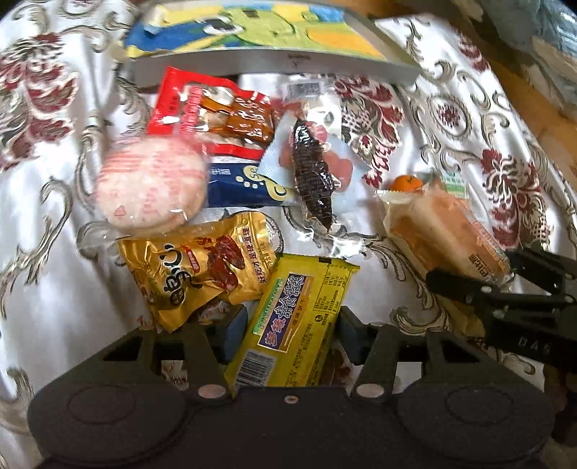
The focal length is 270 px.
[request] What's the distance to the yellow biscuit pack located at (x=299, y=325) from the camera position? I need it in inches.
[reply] 6.0 in
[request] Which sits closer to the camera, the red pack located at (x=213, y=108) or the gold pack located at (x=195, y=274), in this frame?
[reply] The gold pack
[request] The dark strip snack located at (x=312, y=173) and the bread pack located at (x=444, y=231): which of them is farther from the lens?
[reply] The dark strip snack
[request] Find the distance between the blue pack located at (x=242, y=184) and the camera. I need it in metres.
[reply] 0.186 m
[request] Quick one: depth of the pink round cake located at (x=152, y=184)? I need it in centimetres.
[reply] 13.8 cm
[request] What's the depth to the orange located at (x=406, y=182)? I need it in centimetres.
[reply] 23.6 cm
